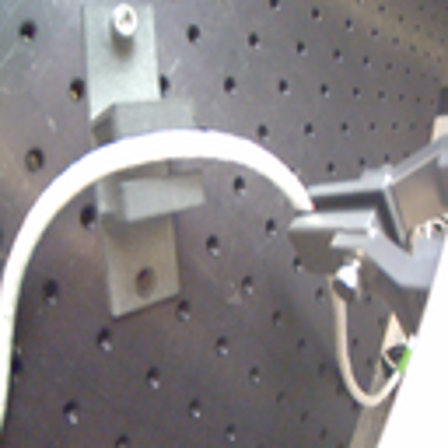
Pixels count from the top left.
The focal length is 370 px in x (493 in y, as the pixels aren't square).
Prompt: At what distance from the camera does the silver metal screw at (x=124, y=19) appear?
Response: 128 mm

